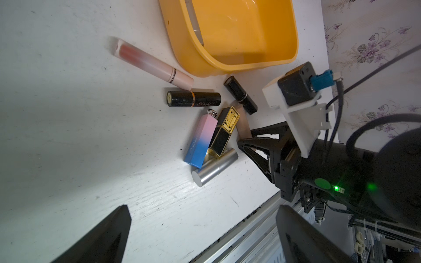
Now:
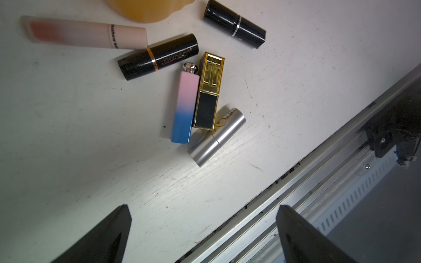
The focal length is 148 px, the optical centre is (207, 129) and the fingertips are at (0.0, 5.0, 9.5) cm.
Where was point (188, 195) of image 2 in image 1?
[182, 216]
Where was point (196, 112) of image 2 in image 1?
[213, 142]
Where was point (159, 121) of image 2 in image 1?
[179, 144]
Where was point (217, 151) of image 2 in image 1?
[212, 179]
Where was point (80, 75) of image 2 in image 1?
[135, 89]
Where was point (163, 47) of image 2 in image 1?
[202, 94]
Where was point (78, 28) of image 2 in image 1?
[153, 61]
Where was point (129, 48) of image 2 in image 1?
[177, 85]
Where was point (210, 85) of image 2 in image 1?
[227, 127]
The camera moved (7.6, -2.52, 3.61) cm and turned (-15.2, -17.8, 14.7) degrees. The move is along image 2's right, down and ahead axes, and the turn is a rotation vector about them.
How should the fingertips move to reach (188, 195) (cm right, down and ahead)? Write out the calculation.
Same point in image 1: (182, 216)
Lens distortion: small
Without the rotation = (182, 216) rotated by (15.2, 17.8, -14.7) degrees = (244, 168)
Disparity in x = 244 − 188 = 56 px
Pixels from centre = 244 − 207 = 37 px
Depth = (focal length × move right − pixels from centre × move ahead) / disparity = (148 × 7.6 − 37 × 3.61) / 56 = (1124.8 − 133.57) / 56 = 991.23 / 56 = 17.7 cm
Right of the camera ≈ -2.3 cm
Down from the camera ≈ 7.4 cm
From the fingertips = (right, down, depth) − fingertips = (-2.3, 7.4, 17.7) − (0.0, 5.0, 9.5) = (-2.3, 2.4, 8.2) cm
Between the fingers? no
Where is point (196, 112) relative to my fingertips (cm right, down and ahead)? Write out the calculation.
Same point in image 1: (213, 142)
Lens distortion: small
Without the rotation = (213, 142) rotated by (15.2, 17.8, -14.7) degrees = (260, 94)
Disparity in x = 260 − 196 = 64 px
Pixels from centre = 260 − 207 = 53 px
Depth = (focal length × move right − pixels from centre × move ahead) / disparity = (148 × 7.6 − 53 × 3.61) / 64 = (1124.8 − 191.33) / 64 = 933.47 / 64 = 14.6 cm
Right of the camera = (x − centre x) × depth / focal length = (196 − 207) × 14.6 / 148 = -1.1 cm
Down from the camera = (y − centre y) × depth / focal length = (112 − 129) × 14.6 / 148 = -1.7 cm
From the fingertips = (right, down, depth) − fingertips = (-1.1, -1.7, 14.6) − (0.0, 5.0, 9.5) = (-1.1, -6.7, 5.1) cm
Between the fingers? no
